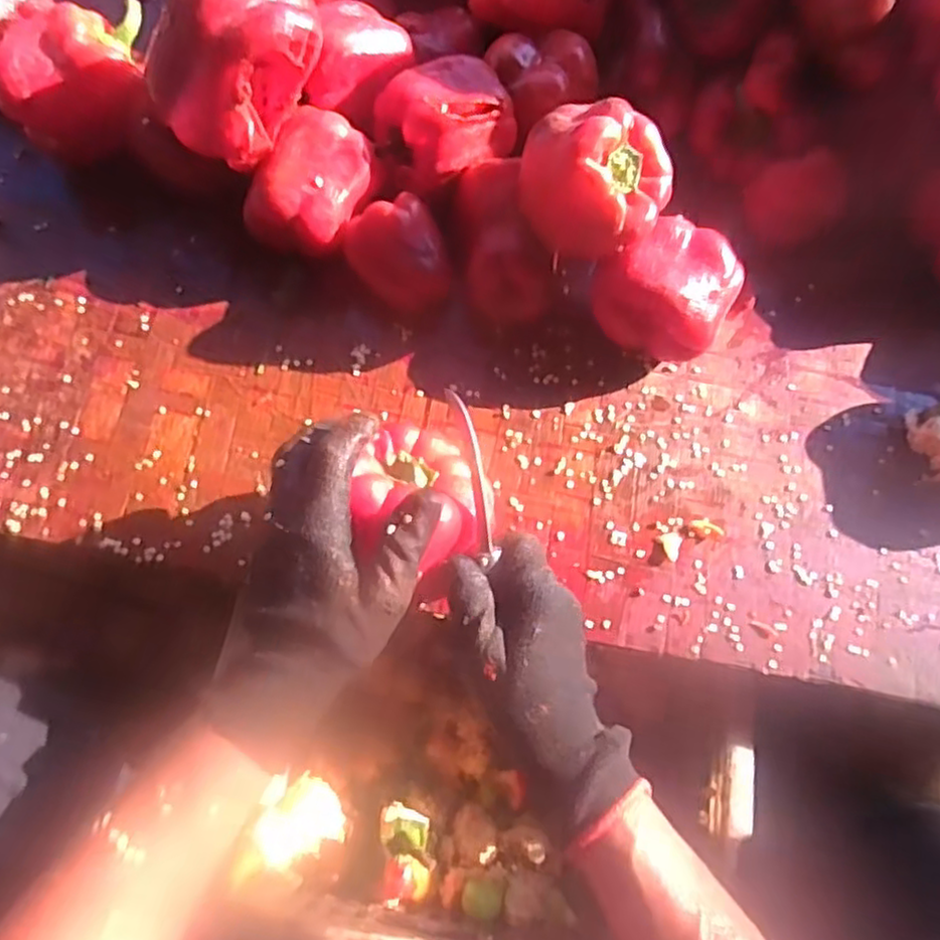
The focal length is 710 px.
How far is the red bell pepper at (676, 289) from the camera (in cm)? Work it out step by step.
Edges: (703, 227), (632, 352)
True size ≈ 9.7 cm
Apparent size = √((703 − 632)² + (352 − 227)²) = 144 px
Distance = focal length × true size / apparent size = 710 × 9.7 / 144 = 47.8 cm
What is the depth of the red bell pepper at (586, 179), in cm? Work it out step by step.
Edges: (597, 101), (597, 260)
True size ≈ 9.8 cm
Apparent size = 260 − 101 = 159 px
Distance = focal length × true size / apparent size = 710 × 9.8 / 159 = 43.8 cm
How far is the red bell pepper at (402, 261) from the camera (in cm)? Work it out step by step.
Edges: (370, 203), (428, 310)
True size ≈ 8.3 cm
Apparent size = √((428 − 370)² + (310 − 203)²) = 122 px
Distance = focal length × true size / apparent size = 710 × 8.3 / 122 = 48.3 cm
